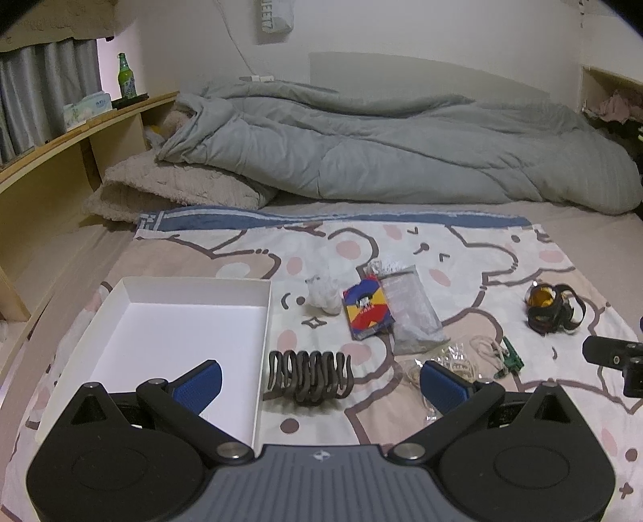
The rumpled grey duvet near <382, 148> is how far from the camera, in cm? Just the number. 73.5
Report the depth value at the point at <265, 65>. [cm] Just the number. 93.6
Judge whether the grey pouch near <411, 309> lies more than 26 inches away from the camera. No.
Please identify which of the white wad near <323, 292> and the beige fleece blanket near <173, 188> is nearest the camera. white wad
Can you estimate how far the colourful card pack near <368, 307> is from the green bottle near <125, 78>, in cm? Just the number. 129.5
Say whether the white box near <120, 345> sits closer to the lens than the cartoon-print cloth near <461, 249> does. Yes.
